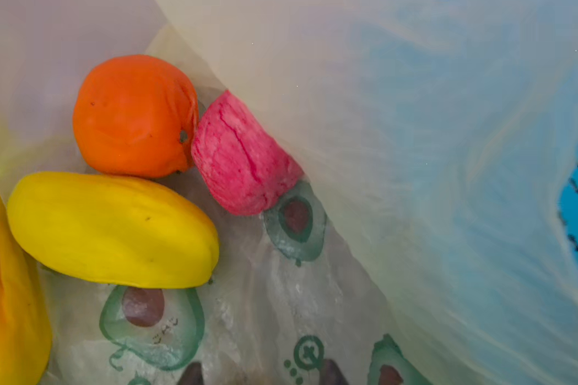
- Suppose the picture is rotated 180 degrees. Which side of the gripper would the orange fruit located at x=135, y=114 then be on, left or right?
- right
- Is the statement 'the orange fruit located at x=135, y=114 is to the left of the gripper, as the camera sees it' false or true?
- true
